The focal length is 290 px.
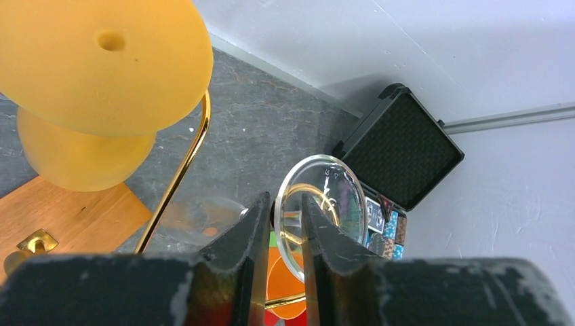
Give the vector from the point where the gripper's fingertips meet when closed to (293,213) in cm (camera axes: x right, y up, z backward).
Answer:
(0.3, -0.6, 0.6)

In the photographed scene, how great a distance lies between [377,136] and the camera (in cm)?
60.3

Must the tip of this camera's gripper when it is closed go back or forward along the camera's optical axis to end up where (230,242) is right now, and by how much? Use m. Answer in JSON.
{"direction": "back", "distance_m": 0.063}

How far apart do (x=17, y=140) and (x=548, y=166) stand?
947mm

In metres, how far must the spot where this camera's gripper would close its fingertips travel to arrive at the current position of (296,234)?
0.018

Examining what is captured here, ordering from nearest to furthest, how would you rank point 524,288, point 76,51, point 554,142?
point 524,288 < point 76,51 < point 554,142

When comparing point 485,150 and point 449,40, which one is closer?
point 449,40

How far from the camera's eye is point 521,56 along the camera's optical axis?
1.616 feet

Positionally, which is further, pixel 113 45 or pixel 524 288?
pixel 113 45

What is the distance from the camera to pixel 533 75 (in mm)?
543

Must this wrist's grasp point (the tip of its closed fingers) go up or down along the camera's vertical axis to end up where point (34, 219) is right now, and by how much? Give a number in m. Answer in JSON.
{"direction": "down", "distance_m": 0.042}

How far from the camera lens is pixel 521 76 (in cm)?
55.0

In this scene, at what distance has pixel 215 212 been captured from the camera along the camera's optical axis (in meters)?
0.480

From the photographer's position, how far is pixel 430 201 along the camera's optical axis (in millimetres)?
834

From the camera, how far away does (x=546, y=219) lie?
2.097ft

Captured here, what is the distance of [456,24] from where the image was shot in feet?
1.427

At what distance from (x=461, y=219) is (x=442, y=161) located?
16.8 centimetres

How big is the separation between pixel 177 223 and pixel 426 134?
0.541 m

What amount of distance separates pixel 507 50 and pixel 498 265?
596 mm

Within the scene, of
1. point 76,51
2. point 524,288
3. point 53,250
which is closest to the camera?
point 524,288

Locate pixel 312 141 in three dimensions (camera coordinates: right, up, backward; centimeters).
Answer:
(4.4, 4.9, -64.2)

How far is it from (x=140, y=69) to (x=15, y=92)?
0.036 metres

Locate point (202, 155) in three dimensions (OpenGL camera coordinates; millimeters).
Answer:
(-144, 13, -471)

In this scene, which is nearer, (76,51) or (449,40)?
(76,51)

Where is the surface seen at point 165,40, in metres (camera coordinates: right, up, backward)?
(-0.050, 0.048, -0.114)

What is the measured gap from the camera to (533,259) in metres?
0.642

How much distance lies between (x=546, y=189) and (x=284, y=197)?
2.516 ft
